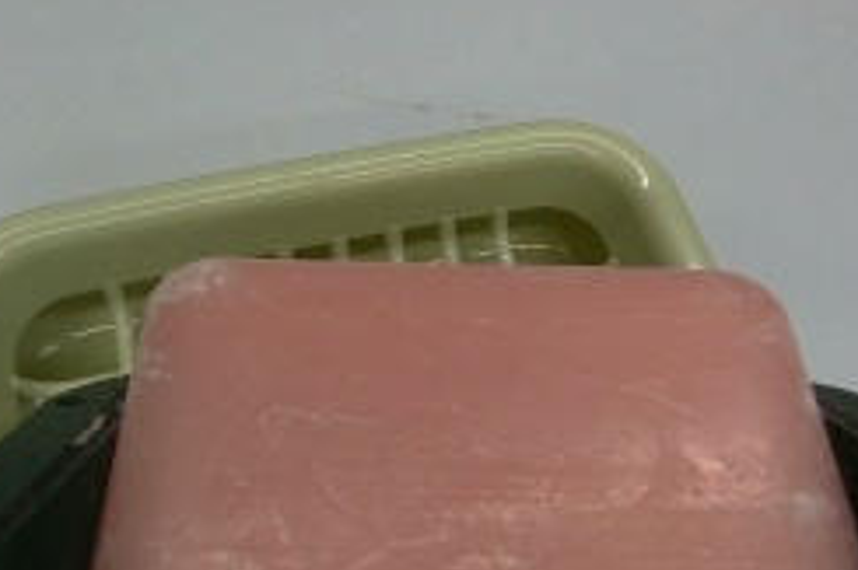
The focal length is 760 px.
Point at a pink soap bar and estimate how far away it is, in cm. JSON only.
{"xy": [478, 536], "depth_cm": 6.6}
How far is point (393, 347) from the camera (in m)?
0.074
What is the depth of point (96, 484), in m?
0.074
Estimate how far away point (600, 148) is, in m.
0.127
